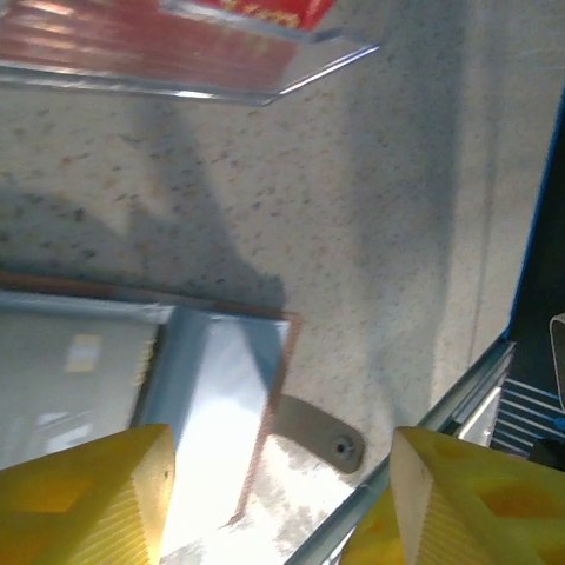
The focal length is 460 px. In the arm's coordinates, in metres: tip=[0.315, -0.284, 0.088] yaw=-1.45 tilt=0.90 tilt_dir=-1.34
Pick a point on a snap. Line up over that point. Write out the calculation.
Snap: at (317, 433)
Where the gripper would land: (102, 344)
Gap right in the picture ≈ 0.088 m
Gap up in the picture ≈ -0.081 m
Picture right, in the arm's axes = (cos(yaw), sin(yaw)) = (cos(-1.45), sin(-1.45)) = (0.121, -0.993)
Picture up, in the arm's axes = (-sin(yaw), cos(yaw)) = (0.993, 0.121)
Move = gap right × picture right + gap up × picture up = 0.088 × (0.121, -0.993) + (-0.081) × (0.993, 0.121) = (-0.070, -0.097) m
Target = tip + move = (0.315, -0.284) + (-0.070, -0.097) = (0.245, -0.381) m
Length of the move = √((-0.070)² + (-0.097)²) = 0.120 m
Lined up before the move (within 0.02 m)? 0.120 ≥ 0.02, so no
